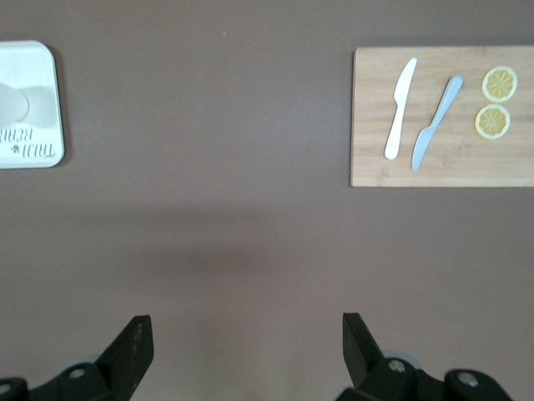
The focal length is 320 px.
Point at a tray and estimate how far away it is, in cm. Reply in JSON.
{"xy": [42, 124], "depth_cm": 59.3}
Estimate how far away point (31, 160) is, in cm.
60.1
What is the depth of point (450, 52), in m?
0.548
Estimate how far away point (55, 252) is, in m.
0.627
